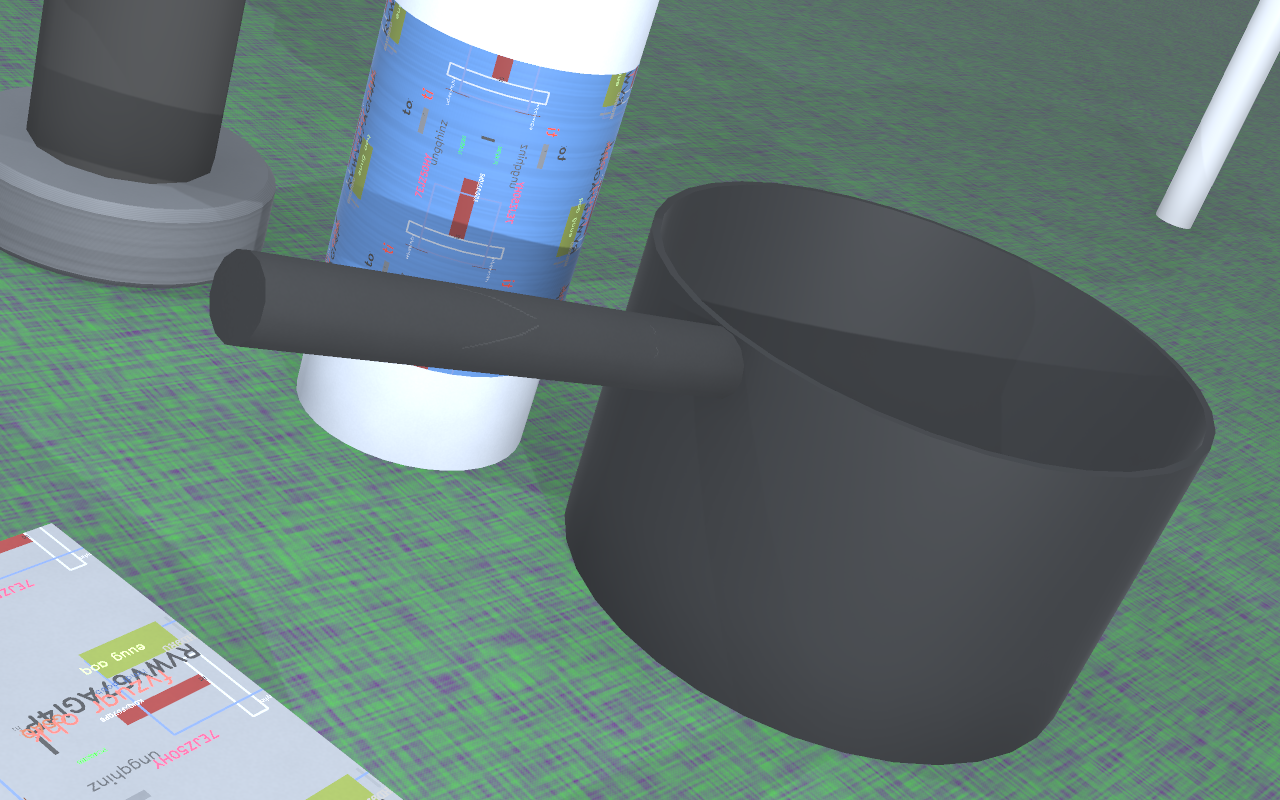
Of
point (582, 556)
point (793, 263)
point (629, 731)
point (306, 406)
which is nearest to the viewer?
point (629, 731)

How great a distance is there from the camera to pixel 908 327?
2.111ft

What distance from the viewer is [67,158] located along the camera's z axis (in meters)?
0.620

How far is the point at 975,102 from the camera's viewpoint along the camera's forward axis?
1.359 m

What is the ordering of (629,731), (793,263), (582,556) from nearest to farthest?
(629,731), (582,556), (793,263)

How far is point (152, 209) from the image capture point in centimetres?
61.1

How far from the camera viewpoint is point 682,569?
1.641 feet

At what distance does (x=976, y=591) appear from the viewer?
474 millimetres

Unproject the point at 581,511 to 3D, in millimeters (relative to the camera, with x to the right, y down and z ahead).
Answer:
(-20, 39, 550)

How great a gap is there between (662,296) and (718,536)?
77mm

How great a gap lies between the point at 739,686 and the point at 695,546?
0.047 meters

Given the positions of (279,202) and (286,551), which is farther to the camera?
(279,202)

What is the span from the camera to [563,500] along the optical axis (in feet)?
1.918

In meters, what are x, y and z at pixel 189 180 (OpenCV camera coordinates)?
(-0.182, -0.089, 0.643)

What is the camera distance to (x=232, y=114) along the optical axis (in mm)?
816

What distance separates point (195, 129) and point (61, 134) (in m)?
0.050

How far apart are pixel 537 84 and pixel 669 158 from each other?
0.468 meters

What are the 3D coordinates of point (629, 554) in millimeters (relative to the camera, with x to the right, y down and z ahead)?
(-3, 50, 518)

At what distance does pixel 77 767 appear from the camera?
0.275m

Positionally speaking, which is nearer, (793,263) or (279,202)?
(793,263)

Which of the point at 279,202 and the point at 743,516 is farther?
the point at 279,202

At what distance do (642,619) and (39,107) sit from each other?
0.319m

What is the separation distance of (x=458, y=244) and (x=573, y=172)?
0.046 m
